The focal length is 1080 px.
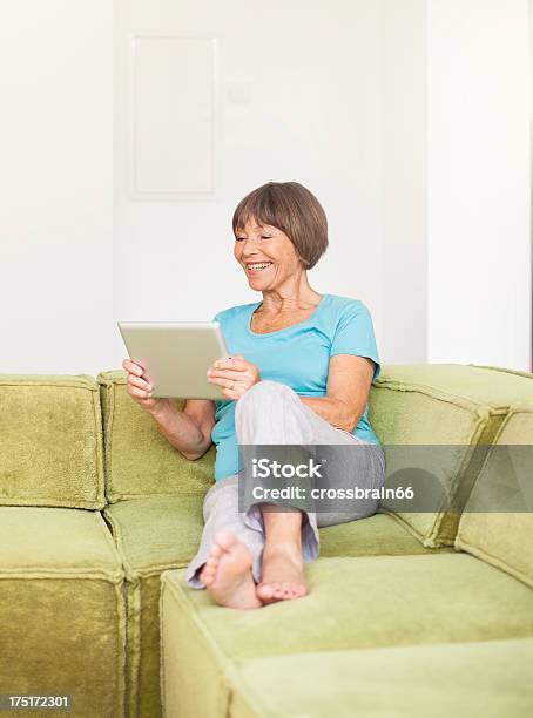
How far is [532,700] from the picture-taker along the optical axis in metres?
1.19

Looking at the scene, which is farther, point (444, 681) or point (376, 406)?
point (376, 406)

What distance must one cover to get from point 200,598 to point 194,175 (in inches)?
134

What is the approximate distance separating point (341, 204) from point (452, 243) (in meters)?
0.94

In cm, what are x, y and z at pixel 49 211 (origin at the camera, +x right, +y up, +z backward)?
(-83, 57, -415)

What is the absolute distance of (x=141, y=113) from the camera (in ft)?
15.7

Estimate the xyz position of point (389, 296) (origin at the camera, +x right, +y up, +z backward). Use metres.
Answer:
(0.54, 0.28, -4.77)

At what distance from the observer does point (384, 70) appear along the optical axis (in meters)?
4.85

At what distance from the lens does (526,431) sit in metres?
1.86

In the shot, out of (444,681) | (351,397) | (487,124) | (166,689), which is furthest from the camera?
(487,124)

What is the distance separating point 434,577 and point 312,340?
728 mm

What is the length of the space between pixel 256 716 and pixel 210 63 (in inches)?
158

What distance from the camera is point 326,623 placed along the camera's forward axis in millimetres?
1471

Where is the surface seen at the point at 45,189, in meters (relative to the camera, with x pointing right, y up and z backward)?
(-0.85, 0.65, -4.14)

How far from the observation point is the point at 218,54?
479 cm

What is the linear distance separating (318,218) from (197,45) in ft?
8.68

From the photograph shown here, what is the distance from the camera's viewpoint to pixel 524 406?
6.32 ft

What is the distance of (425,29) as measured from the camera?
163 inches

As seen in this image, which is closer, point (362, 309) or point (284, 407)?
point (284, 407)

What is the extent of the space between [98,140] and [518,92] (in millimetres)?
1633

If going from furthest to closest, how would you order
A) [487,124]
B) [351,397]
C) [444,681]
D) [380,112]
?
[380,112], [487,124], [351,397], [444,681]

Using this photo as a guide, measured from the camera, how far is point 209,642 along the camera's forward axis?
1424 millimetres

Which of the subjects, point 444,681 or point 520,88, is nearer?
point 444,681
